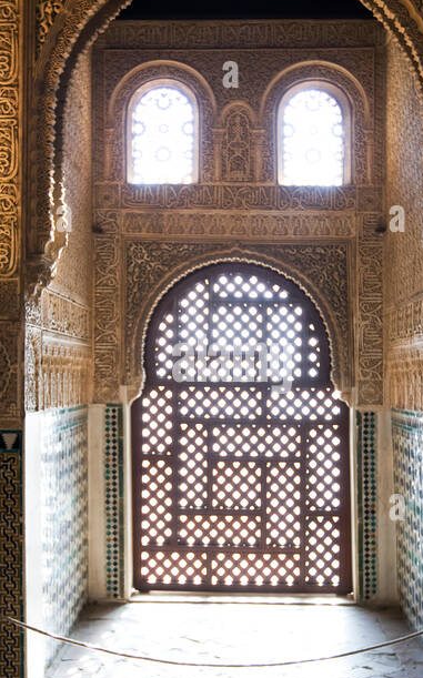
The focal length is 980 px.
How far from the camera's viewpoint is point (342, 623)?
5.82 metres

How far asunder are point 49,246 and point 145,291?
2.42 m

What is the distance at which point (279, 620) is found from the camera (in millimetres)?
5818

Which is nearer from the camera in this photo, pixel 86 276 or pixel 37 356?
pixel 37 356

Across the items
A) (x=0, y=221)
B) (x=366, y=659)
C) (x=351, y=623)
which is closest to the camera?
(x=0, y=221)

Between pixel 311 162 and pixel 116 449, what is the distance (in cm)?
232

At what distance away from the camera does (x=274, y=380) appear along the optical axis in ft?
22.0

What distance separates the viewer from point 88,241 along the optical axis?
21.3 ft

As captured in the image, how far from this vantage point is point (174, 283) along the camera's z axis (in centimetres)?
670

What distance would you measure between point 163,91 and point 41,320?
2570 mm

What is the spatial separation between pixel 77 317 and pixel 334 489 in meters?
2.10

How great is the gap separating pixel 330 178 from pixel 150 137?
1236mm

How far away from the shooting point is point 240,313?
675cm

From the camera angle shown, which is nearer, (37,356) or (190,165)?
(37,356)

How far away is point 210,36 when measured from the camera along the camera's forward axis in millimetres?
6668

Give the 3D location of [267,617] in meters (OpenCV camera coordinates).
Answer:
(0.34, 1.71, 5.91)

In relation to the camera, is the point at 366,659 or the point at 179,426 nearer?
the point at 366,659

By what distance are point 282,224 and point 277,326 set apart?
27.2 inches

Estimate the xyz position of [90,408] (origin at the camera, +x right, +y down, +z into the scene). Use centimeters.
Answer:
(-80, 47, 655)

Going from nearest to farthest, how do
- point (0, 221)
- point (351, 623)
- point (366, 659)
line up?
point (0, 221), point (366, 659), point (351, 623)

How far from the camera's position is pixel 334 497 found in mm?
6626

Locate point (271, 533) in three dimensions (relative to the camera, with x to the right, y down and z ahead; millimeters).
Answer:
(409, 1325, 6616)

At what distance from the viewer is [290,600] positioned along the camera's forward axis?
6.38m
